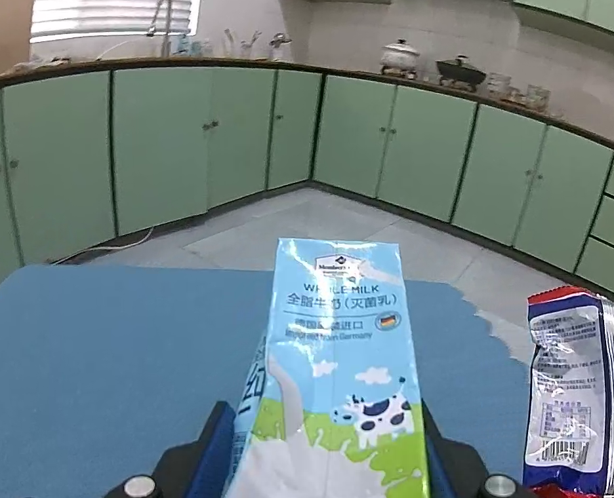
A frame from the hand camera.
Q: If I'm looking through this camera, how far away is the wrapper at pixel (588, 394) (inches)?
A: 6.1 in
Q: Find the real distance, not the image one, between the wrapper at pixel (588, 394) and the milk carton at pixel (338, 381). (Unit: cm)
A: 14.0 cm
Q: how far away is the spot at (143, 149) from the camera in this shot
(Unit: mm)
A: 1506 mm
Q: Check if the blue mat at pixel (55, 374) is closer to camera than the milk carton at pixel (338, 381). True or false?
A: false
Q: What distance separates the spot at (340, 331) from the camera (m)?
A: 0.128 m
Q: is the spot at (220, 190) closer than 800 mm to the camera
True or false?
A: false
